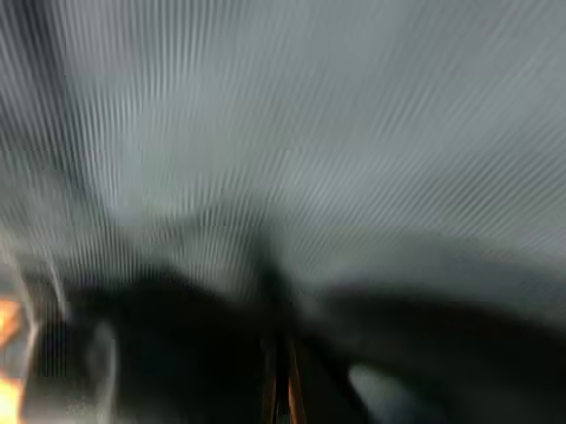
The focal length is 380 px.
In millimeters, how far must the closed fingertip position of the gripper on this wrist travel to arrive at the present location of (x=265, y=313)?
29

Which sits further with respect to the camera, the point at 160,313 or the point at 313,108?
the point at 160,313

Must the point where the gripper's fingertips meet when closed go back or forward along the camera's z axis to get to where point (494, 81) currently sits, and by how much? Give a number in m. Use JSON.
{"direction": "back", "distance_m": 0.024}

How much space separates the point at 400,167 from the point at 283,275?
1.87 inches

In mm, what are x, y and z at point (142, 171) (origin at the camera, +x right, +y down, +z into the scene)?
(-37, -11, 102)

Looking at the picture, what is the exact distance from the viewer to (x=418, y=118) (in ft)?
0.256

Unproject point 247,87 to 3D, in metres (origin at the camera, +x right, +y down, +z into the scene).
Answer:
(-0.008, -0.027, 0.083)

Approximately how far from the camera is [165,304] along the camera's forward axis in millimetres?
133

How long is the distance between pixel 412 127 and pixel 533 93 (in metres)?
0.022

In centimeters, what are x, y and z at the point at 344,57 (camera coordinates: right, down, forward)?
(1.2, -3.0, 7.5)

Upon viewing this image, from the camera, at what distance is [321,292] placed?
113mm

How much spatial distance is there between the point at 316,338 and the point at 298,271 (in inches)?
1.09

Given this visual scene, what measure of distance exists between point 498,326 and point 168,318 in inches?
4.23

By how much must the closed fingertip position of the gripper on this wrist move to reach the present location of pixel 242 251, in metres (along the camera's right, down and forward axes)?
(-0.013, -0.023, 0.016)

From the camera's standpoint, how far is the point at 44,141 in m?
0.102

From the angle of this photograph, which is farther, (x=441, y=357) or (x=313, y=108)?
(x=441, y=357)

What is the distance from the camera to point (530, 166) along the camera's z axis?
79 mm

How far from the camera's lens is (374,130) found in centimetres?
8.1

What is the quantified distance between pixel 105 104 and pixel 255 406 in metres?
0.076

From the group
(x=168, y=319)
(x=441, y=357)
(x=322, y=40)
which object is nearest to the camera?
(x=322, y=40)

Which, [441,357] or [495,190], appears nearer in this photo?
[495,190]

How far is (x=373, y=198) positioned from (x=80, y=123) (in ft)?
0.247

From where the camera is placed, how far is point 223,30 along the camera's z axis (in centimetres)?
7.7

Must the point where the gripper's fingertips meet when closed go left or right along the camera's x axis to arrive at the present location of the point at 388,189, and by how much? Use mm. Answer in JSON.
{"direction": "right", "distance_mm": 24}

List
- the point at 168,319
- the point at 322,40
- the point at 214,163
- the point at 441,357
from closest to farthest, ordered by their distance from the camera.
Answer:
1. the point at 322,40
2. the point at 214,163
3. the point at 441,357
4. the point at 168,319

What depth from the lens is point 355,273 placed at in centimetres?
10.7

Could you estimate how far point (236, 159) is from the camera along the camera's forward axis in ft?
0.305
